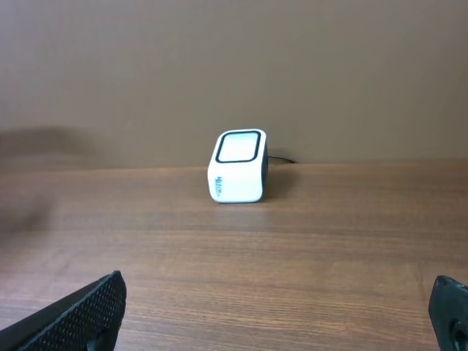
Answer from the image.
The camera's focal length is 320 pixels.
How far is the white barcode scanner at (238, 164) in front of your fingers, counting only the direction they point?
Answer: About 0.399 meters.
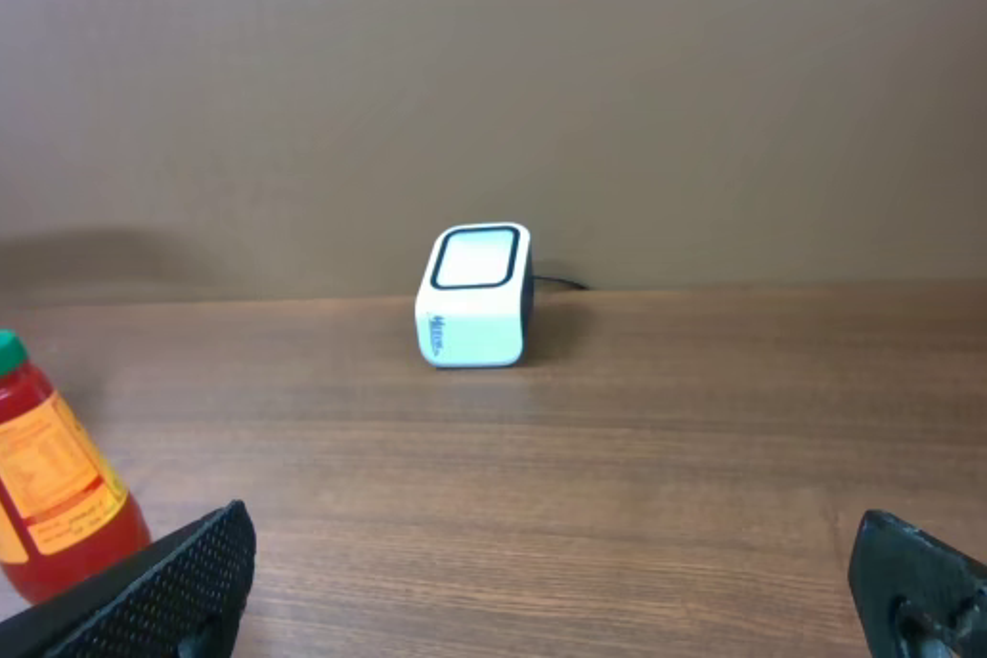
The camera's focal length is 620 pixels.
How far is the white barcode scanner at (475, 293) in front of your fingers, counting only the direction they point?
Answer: About 0.397 meters.
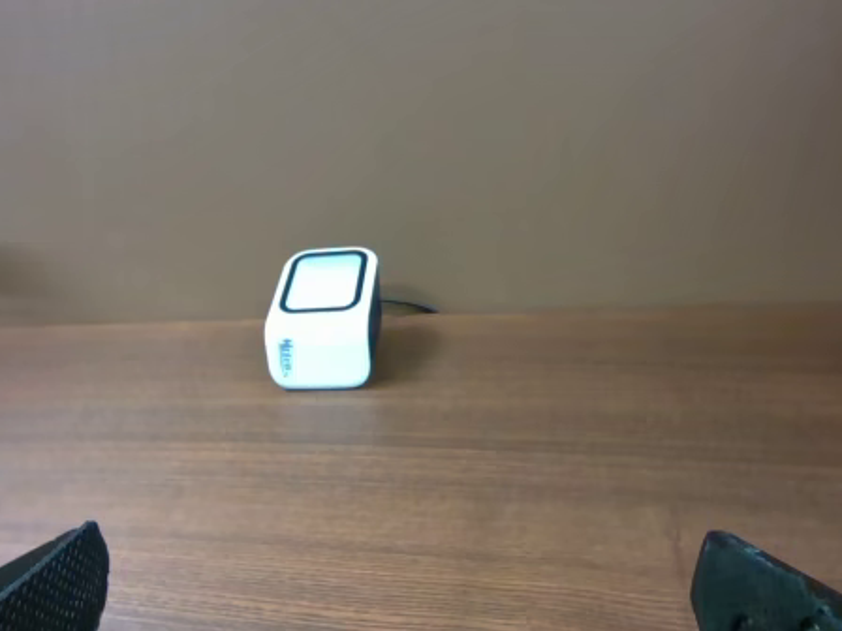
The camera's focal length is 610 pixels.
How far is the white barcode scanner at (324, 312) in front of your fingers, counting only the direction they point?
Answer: About 0.403 meters.
